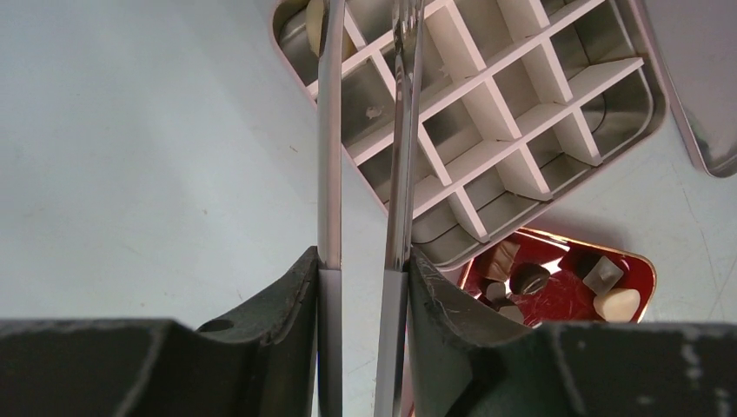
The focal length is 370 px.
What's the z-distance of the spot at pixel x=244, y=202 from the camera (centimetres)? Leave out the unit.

26.3

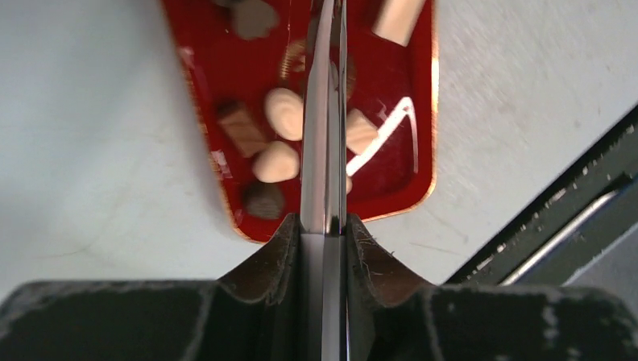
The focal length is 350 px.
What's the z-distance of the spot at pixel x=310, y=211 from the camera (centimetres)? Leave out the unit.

11.5

